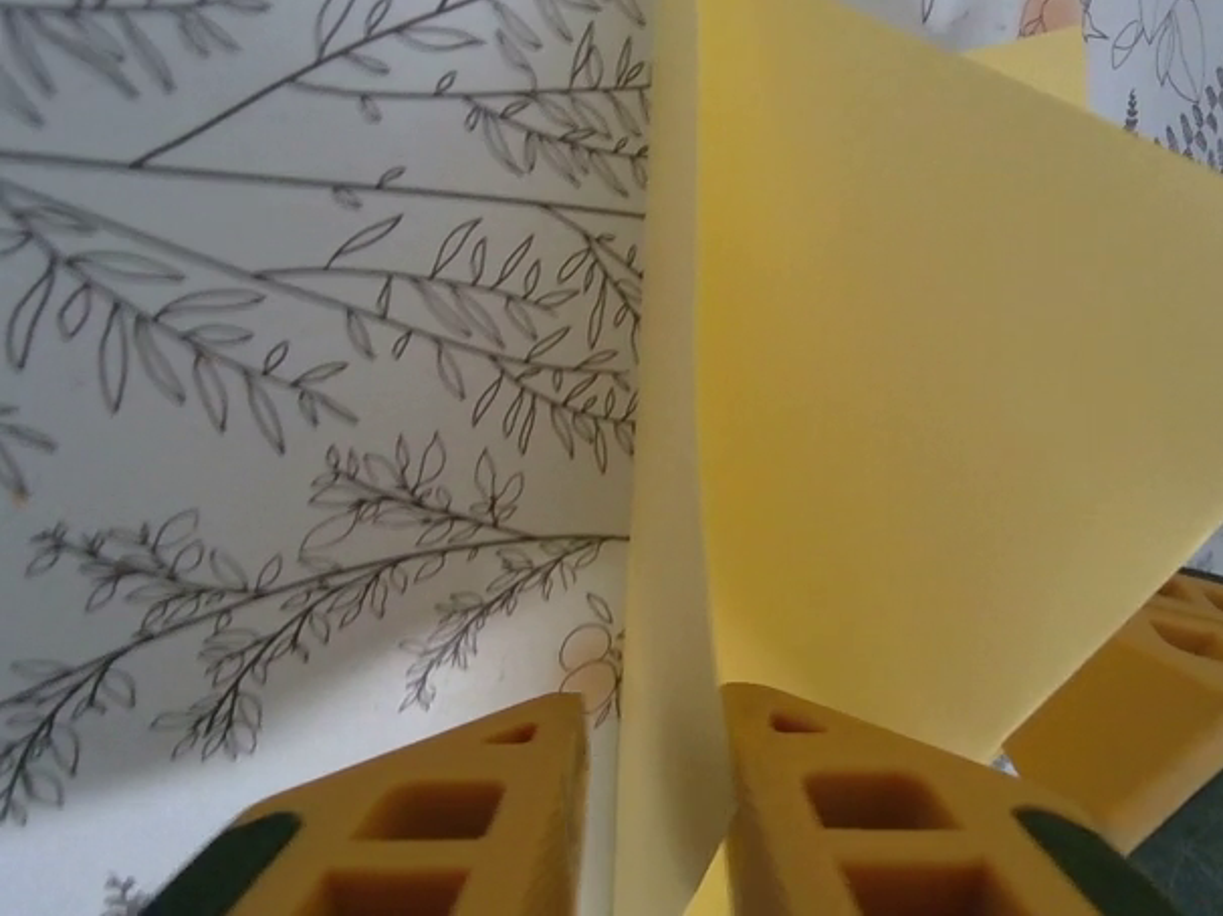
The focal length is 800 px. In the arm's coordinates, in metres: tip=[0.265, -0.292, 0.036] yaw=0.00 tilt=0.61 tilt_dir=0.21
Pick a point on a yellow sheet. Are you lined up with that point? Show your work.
Yellow sheet: at (983, 311)
Spot straight below the gripper: (652, 727)
Gap right in the image ≈ 0.034 m
Gap up in the image ≈ 0.047 m
Image right, in the arm's axes = (cos(yaw), sin(yaw)) = (cos(0.00), sin(0.00)) = (1.000, 0.000)
Image up, in the arm's axes = (-sin(yaw), cos(yaw)) = (0.000, 1.000)
Move = gap right × image right + gap up × image up = 0.034 × (1.000, 0.000) + 0.047 × (0.000, 1.000) = (0.034, 0.047) m
Target = tip + move = (0.265, -0.292) + (0.034, 0.047) = (0.299, -0.245) m
Distance to move = √(0.034² + 0.047²) = 0.058 m
Lined up (within 0.02 m)? 0.058 ≥ 0.02, so no
